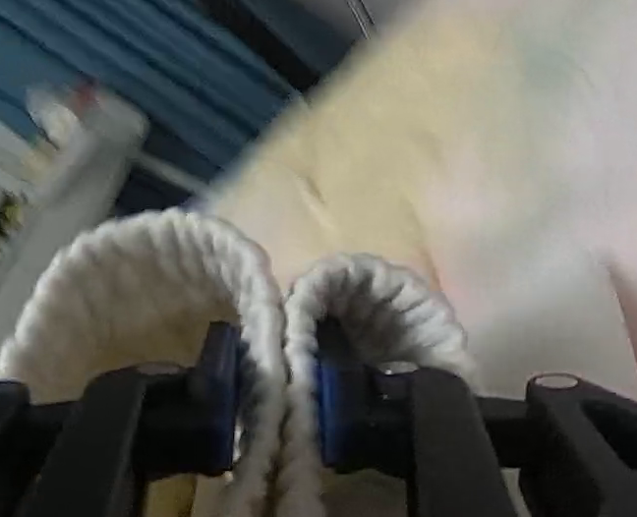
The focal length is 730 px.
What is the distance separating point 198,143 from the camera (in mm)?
2037

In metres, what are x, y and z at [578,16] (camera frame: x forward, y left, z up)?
(0.352, -0.137, 0.123)

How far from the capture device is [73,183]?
1678 mm

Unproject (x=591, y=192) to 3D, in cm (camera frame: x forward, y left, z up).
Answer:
(30.3, -11.8, 2.6)

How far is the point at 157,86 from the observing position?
1.913 m

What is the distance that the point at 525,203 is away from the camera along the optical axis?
0.342m

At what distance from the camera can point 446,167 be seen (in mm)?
418

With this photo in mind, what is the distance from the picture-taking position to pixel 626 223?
10.81 inches

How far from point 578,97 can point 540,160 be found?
0.036m

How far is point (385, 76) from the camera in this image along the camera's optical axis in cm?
52.9

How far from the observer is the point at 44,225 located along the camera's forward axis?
5.187 ft

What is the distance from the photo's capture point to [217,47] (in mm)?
1779

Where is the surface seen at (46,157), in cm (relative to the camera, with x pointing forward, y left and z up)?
(183.4, 71.6, 25.7)
